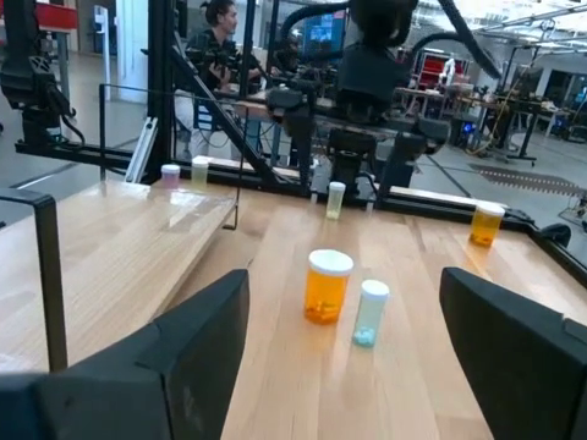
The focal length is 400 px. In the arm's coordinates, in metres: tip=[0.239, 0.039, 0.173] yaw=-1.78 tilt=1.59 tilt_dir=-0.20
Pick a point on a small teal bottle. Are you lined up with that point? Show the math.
Small teal bottle: at (374, 291)
Spot straight below the gripper: below the image
Offset right in the image ~ 0.059 m
Offset up in the image ~ 0.227 m
Image right, in the arm's axes = (cos(yaw), sin(yaw)) = (cos(-1.78), sin(-1.78)) = (-0.208, -0.978)
Image up, in the arm's axes = (-sin(yaw), cos(yaw)) = (0.978, -0.208)
Move = offset right * image right + offset up * image up = 0.059 * (-0.208, -0.978) + 0.227 * (0.978, -0.208) = (0.210, -0.105) m
Goal = tip + move = (0.239, 0.039) + (0.210, -0.105) = (0.449, -0.066) m
Length of the move = sqrt(0.210**2 + (-0.105)**2) = 0.235 m
Lined up (within 0.02 m)? 0.235 >= 0.02, so no
